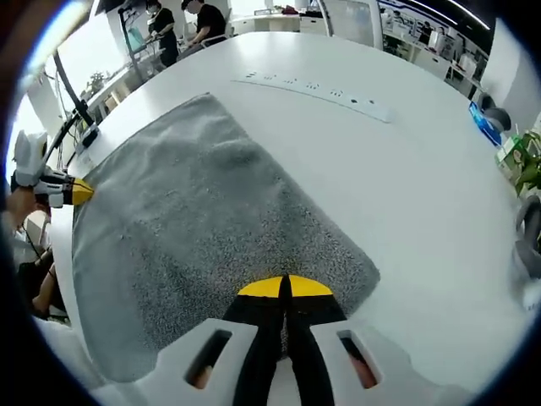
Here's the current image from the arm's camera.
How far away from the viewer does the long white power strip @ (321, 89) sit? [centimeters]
It's 24.5 cm away.
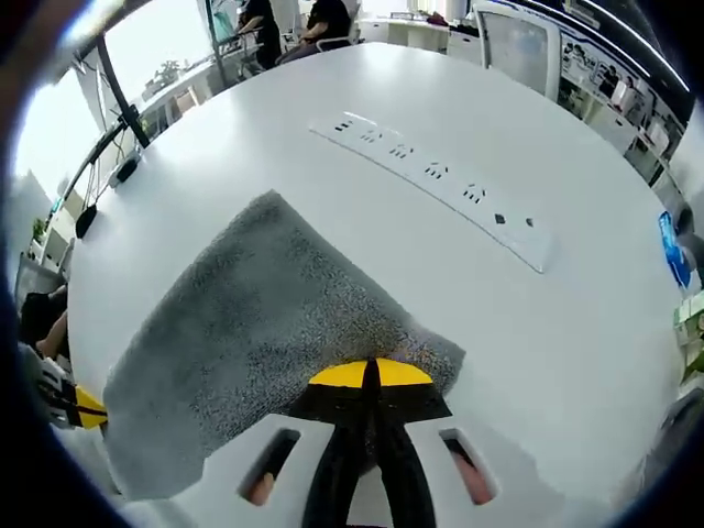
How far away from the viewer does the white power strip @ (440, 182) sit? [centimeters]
It's 19.7 cm away.
